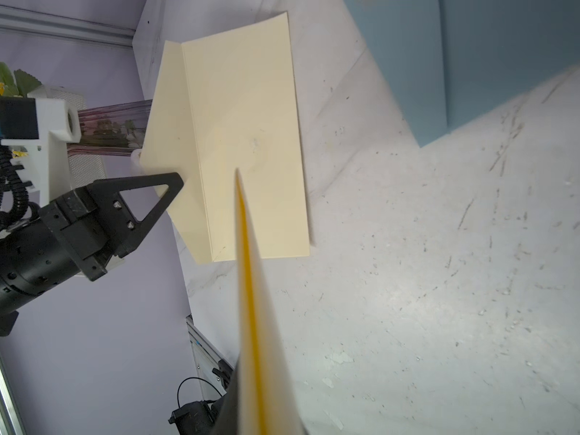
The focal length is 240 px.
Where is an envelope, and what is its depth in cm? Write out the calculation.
Pixel: (244, 132)
Edges: (141, 149), (300, 133)
Size in pixels = √((300 - 141)² + (149 - 133)²) = 160 px
Actual size ≈ 15.8 cm
Distance from the camera = focal length × actual size / size in pixels = 240 × 15.8 / 160 = 23.7 cm
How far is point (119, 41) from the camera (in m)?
0.582
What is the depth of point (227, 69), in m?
0.250
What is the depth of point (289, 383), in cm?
36.0
